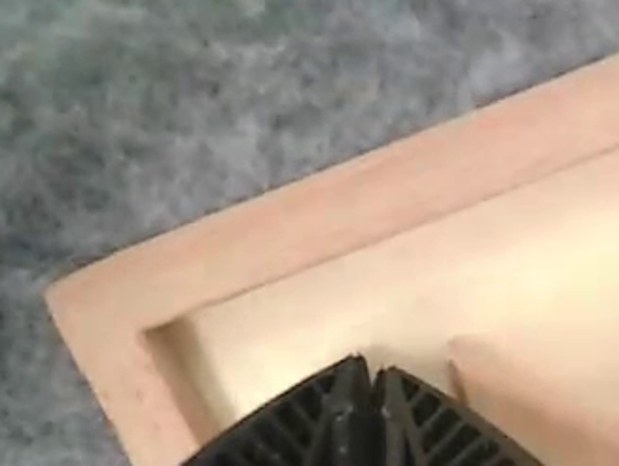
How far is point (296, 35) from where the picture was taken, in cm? About 11.3 cm from the camera.
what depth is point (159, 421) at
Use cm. Its depth is about 12.1 cm.
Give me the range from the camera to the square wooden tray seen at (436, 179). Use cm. Roughly 11.3 cm.
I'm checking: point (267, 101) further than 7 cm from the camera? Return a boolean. true
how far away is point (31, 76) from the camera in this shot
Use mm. Close to 117 mm.
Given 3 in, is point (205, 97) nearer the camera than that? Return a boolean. false
